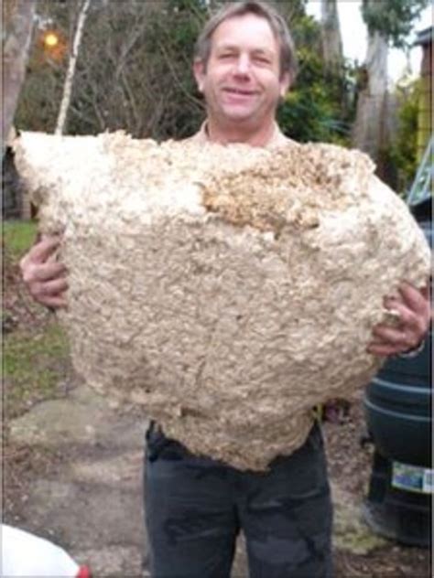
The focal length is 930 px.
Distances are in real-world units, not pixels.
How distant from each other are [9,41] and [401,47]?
1009cm

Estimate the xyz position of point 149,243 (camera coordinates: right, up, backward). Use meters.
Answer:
(-0.10, 0.07, -1.44)

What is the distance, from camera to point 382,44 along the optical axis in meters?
13.0

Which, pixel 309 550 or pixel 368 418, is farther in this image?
pixel 368 418

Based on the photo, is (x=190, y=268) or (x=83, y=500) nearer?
(x=190, y=268)

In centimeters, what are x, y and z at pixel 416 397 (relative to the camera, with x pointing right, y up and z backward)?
(62, -34, -291)

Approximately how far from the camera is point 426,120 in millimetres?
9523

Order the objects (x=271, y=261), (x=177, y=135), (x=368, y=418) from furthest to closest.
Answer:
1. (x=177, y=135)
2. (x=368, y=418)
3. (x=271, y=261)

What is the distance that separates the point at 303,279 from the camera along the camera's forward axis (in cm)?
145

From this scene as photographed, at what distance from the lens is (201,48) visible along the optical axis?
183cm

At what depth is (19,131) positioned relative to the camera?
1.75 meters

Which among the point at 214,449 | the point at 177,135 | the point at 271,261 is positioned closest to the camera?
the point at 271,261

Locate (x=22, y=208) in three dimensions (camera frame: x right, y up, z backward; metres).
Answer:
(-2.58, 1.08, -12.38)

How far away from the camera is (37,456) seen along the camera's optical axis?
4031 millimetres

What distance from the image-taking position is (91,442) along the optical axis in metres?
4.27

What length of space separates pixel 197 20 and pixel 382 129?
3.61 m

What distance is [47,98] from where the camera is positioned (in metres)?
10.6

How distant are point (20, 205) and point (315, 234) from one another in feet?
37.3

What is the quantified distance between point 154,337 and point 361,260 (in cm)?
36

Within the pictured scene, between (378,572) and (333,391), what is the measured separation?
5.11 feet

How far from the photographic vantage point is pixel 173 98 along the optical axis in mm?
10391

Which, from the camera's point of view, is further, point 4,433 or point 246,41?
point 4,433

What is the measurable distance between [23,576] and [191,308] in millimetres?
528
